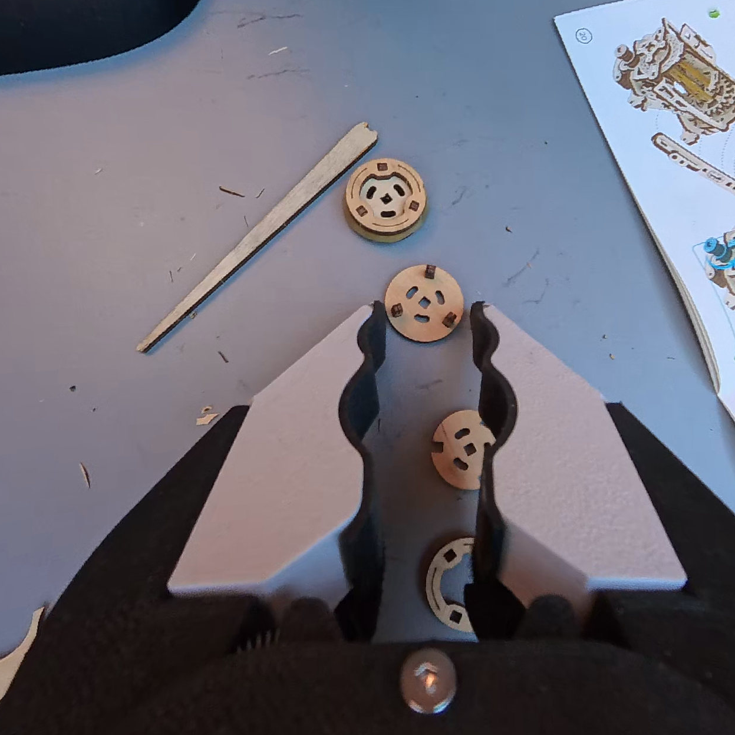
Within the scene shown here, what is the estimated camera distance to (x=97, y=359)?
0.518 feet

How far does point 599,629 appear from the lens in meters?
0.060

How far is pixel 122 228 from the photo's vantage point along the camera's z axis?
164 millimetres

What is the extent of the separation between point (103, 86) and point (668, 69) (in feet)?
0.669

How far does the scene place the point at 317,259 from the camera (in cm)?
16.0

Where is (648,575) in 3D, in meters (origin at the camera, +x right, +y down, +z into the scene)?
(0.038, 0.028, 0.060)

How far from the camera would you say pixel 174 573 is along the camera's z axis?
7.0 centimetres

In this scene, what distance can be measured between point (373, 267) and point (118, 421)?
90 mm

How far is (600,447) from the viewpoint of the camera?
0.262 feet

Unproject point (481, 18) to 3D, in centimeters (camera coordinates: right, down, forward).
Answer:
(4.5, -13.2, 17.0)

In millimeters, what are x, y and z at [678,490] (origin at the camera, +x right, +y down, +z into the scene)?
(50, 20, 70)

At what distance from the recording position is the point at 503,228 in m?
0.158

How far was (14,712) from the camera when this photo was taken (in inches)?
2.33

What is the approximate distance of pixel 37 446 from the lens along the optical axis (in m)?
0.154
